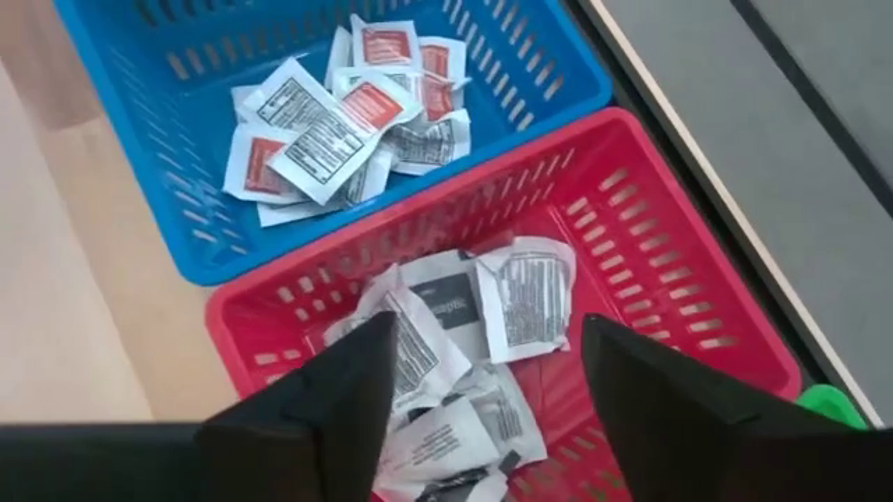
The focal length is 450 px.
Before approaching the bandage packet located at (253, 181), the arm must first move nine centimetres left and two centimetres up.
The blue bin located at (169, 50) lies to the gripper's left.
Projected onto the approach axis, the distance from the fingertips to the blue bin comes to nine centimetres.
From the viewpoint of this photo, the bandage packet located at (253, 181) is eighteen centimetres away.
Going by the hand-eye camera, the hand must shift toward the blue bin up.
